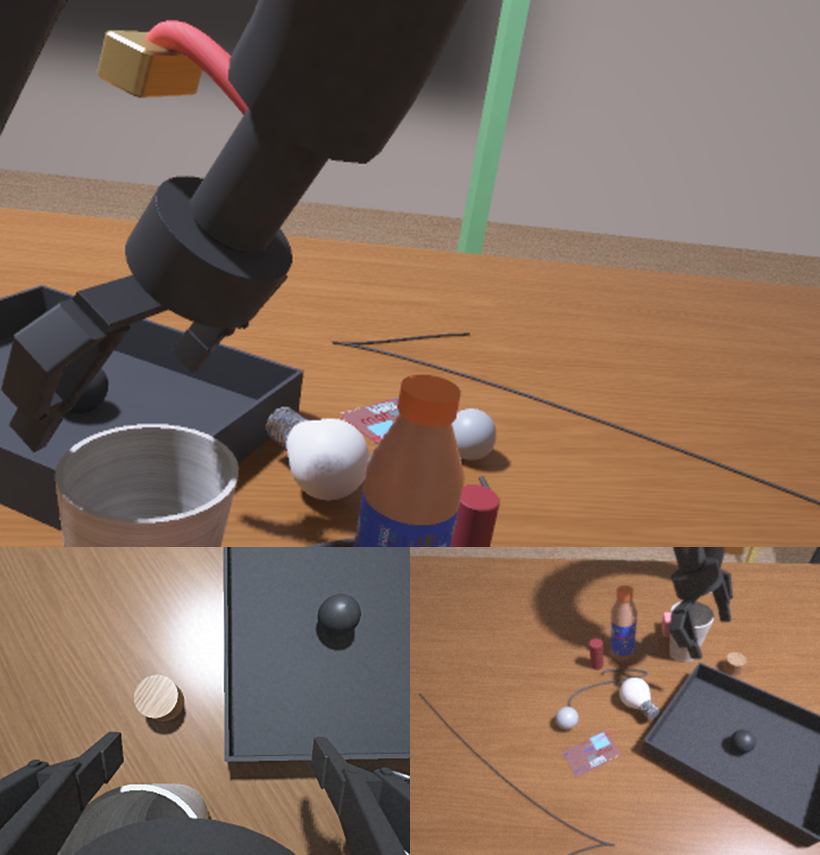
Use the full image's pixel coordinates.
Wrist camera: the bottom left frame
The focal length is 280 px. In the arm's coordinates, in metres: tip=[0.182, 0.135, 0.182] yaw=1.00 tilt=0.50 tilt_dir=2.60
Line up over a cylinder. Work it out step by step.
Cylinder: at (159, 698)
Spot straight below the gripper: (226, 749)
Gap right in the image ≈ -0.059 m
Gap up in the image ≈ 0.042 m
Image right, in the arm's axes = (cos(yaw), sin(yaw)) = (cos(1.00), sin(1.00)) = (0.540, 0.841)
Image up, in the arm's axes = (-sin(yaw), cos(yaw)) = (-0.841, 0.540)
Move = gap right × image right + gap up × image up = -0.059 × (0.540, 0.841) + 0.042 × (-0.841, 0.540) = (-0.067, -0.027) m
Goal = tip + move = (0.182, 0.135) + (-0.067, -0.027) = (0.115, 0.108) m
Length of the move = √((-0.067)² + (-0.027)²) = 0.072 m
Lined up to begin with (within 0.02 m)? 0.072 ≥ 0.02, so no
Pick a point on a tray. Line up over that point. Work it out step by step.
Tray: at (364, 670)
Spot straight below the gripper: (226, 749)
Gap right in the image ≈ 0.135 m
Gap up in the image ≈ 0.081 m
Image right, in the arm's axes = (cos(yaw), sin(yaw)) = (cos(1.00), sin(1.00)) = (0.540, 0.841)
Image up, in the arm's axes = (-sin(yaw), cos(yaw)) = (-0.841, 0.540)
Move = gap right × image right + gap up × image up = 0.135 × (0.540, 0.841) + 0.081 × (-0.841, 0.540) = (0.005, 0.157) m
Goal = tip + move = (0.182, 0.135) + (0.005, 0.157) = (0.187, 0.292) m
Length of the move = √(0.005² + 0.157²) = 0.157 m
Lined up to begin with (within 0.02 m)? 0.157 ≥ 0.02, so no
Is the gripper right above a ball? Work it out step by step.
Ball: at (338, 614)
Spot straight below the gripper: (226, 749)
Gap right in the image ≈ 0.099 m
Gap up in the image ≈ 0.121 m
Image right, in the arm's axes = (cos(yaw), sin(yaw)) = (cos(1.00), sin(1.00)) = (0.540, 0.841)
Image up, in the arm's axes = (-sin(yaw), cos(yaw)) = (-0.841, 0.540)
Move = gap right × image right + gap up × image up = 0.099 × (0.540, 0.841) + 0.121 × (-0.841, 0.540) = (-0.048, 0.149) m
Goal = tip + move = (0.182, 0.135) + (-0.048, 0.149) = (0.134, 0.284) m
Length of the move = √((-0.048)² + 0.149²) = 0.157 m
Lined up (within 0.02 m)? 0.157 ≥ 0.02, so no
